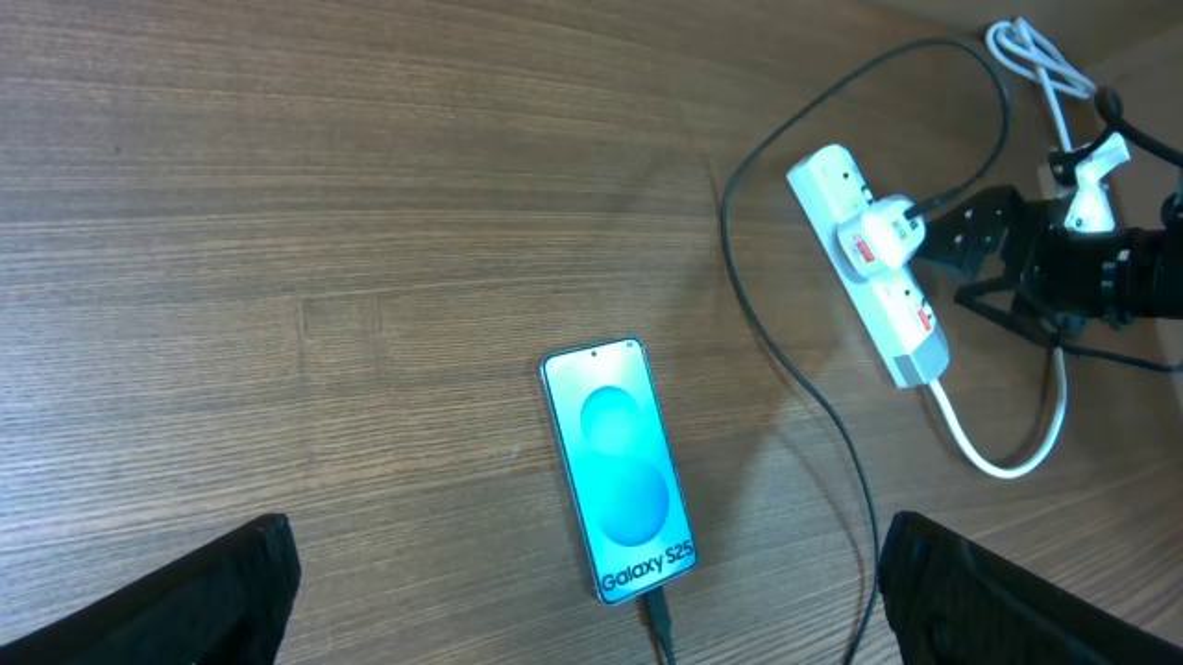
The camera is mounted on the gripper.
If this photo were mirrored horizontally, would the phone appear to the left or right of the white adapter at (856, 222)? right
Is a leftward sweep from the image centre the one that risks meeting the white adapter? no
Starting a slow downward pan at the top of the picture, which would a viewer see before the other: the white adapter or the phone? the white adapter
